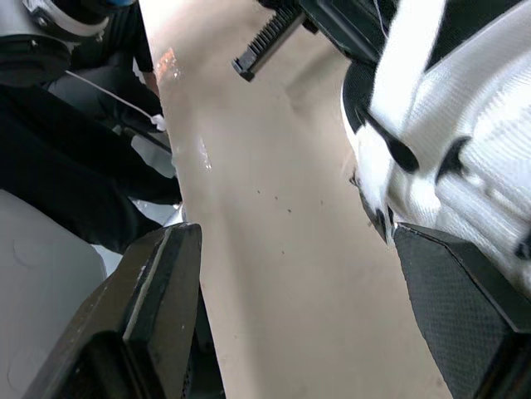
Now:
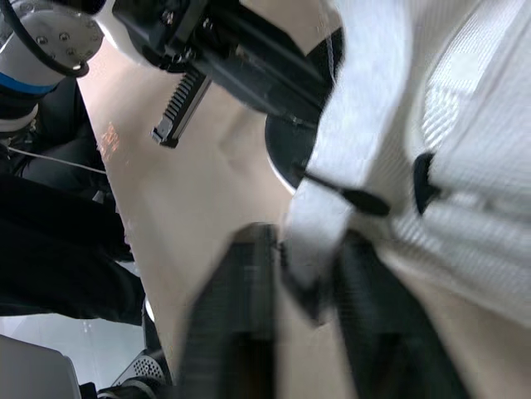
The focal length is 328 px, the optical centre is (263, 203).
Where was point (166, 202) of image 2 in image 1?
[220, 133]
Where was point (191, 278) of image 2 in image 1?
[235, 205]
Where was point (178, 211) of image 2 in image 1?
[232, 143]
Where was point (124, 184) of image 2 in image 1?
[177, 111]
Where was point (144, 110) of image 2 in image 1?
[210, 43]
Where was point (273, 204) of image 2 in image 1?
[332, 152]
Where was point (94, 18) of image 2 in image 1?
out of view
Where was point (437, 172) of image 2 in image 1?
moved
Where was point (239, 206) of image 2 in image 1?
[296, 148]
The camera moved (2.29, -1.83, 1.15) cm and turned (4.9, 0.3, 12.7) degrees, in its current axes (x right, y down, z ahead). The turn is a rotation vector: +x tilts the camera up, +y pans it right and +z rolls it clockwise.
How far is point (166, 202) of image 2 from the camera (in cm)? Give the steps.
Match in image 1: (220, 133)
Lens distortion: small
Without the rotation = (220, 133) rotated by (-4.9, -0.3, -12.7) degrees = (208, 173)
Parallax in x = 208 - 166 = 42 px
Pixels from centre = 208 - 263 = -55 px
Depth = (focal length * move right - pixels from centre * move ahead) / parallax = (328 * 2.29 - (-55) * 1.15) / 42 = (751.12 - (-63.25)) / 42 = 814.37 / 42 = 19.4 cm
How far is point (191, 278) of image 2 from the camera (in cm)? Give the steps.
Match in image 1: (235, 205)
Lens distortion: small
Without the rotation = (235, 205) rotated by (-4.9, -0.3, -12.7) degrees = (237, 239)
Parallax in x = 237 - 191 = 46 px
Pixels from centre = 237 - 263 = -26 px
Depth = (focal length * move right - pixels from centre * move ahead) / parallax = (328 * 2.29 - (-26) * 1.15) / 46 = (751.12 - (-29.9)) / 46 = 781.02 / 46 = 17.0 cm
